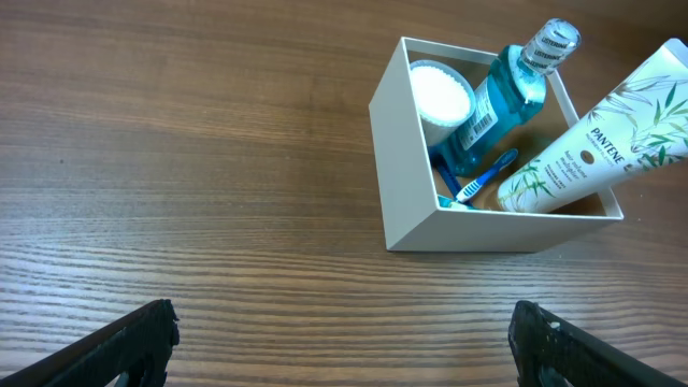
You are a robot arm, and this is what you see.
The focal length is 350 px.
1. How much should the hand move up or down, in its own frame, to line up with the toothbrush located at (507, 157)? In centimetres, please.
down 6.1 centimetres
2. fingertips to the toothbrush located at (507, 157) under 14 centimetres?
no
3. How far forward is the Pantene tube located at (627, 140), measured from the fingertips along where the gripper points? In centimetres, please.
18.3 centimetres
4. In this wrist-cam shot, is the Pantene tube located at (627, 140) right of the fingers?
yes
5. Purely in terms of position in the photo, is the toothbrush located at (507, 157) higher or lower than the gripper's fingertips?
higher
